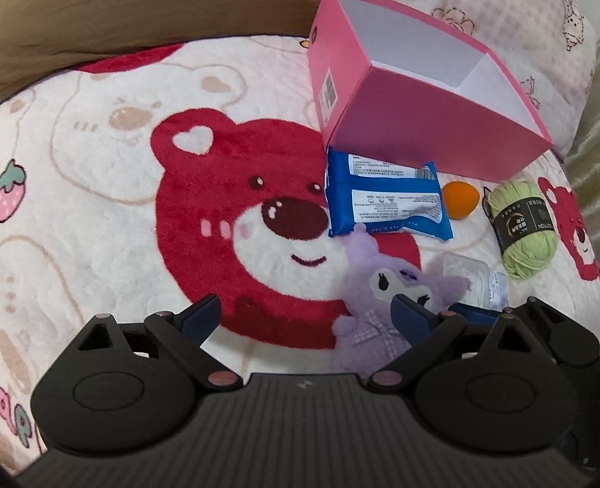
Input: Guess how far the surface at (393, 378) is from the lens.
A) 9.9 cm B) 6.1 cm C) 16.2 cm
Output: B
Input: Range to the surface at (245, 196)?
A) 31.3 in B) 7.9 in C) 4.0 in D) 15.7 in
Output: B
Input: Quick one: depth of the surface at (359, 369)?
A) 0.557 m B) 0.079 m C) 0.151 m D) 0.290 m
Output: C
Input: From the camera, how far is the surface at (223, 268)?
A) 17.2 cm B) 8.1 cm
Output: A
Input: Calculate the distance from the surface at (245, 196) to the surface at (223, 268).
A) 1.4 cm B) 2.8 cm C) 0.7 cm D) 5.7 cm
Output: D
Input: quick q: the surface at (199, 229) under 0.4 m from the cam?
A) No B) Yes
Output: B
